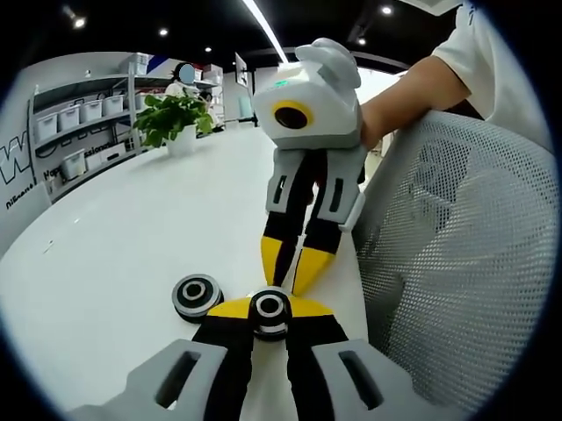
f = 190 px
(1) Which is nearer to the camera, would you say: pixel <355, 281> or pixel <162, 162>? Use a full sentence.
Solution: Between pixel <355, 281> and pixel <162, 162>, the one more in the foreground is pixel <355, 281>.
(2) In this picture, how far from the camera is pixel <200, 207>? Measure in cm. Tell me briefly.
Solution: The camera sees pixel <200, 207> at a depth of 29.0 centimetres.
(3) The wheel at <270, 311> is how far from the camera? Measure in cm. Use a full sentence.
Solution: From the look of it, the wheel at <270, 311> is 12.2 centimetres from the camera.
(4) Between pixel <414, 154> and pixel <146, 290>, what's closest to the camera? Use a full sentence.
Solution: Pixel <414, 154> and pixel <146, 290> differ in depth, and the closer of them is pixel <146, 290>.
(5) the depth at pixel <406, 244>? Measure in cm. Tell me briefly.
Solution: The distance from the camera to pixel <406, 244> is 14.7 centimetres.
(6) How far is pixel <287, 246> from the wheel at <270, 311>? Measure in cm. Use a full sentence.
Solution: The segment joining pixel <287, 246> and the wheel at <270, 311> has a length of 5.6 centimetres.
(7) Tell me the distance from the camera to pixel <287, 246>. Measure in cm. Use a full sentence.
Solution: In this image, the depth of pixel <287, 246> is roughly 15.4 centimetres.
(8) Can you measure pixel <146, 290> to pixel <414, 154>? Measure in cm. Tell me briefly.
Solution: The straight-line distance between pixel <146, 290> and pixel <414, 154> is 33.0 centimetres.
